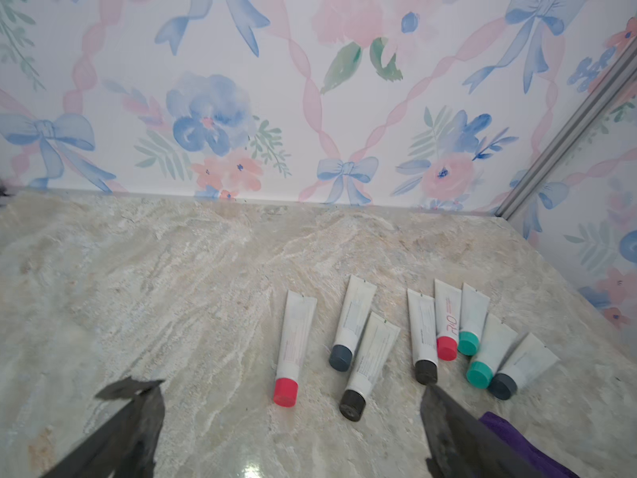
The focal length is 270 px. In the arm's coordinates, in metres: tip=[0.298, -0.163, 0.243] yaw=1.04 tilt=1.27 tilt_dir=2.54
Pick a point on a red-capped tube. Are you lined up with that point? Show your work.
Red-capped tube: pixel (295, 339)
Spot straight below the gripper: (241, 476)
Offset right in the picture ≈ 0.049 m
Offset up in the picture ≈ 0.125 m
Picture right, in the arm's axes = (cos(yaw), sin(yaw)) = (cos(1.04), sin(1.04)) = (0.506, 0.862)
Picture up, in the arm's axes = (-sin(yaw), cos(yaw)) = (-0.862, 0.506)
Move = offset right * picture right + offset up * picture up = 0.049 * (0.506, 0.862) + 0.125 * (-0.862, 0.506) = (-0.083, 0.105) m
Target = tip + move = (0.298, -0.163) + (-0.083, 0.105) = (0.215, -0.058) m
Distance to move = sqrt((-0.083)^2 + 0.105^2) = 0.134 m
Lined up (within 0.02 m)? 0.134 >= 0.02, so no
